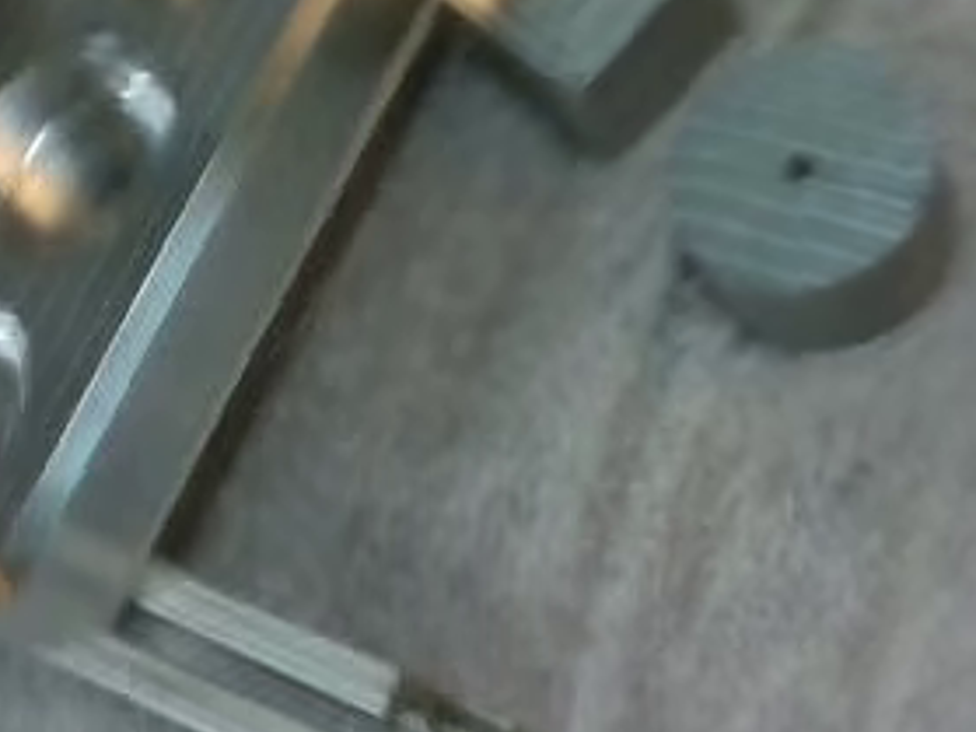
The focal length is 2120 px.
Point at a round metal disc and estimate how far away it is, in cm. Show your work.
Location: (806, 173)
Endpoints: (780, 49), (839, 345)
Size in pixels = √((839 − 780)² + (345 − 49)²) = 302 px
Physical size ≈ 5.5 cm
Depth = focal length × physical size ÷ size in pixels = 2120 × 5.5 ÷ 302 = 38.6 cm
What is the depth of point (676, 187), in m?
0.385
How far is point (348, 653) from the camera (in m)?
0.378
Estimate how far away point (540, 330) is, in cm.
41.4
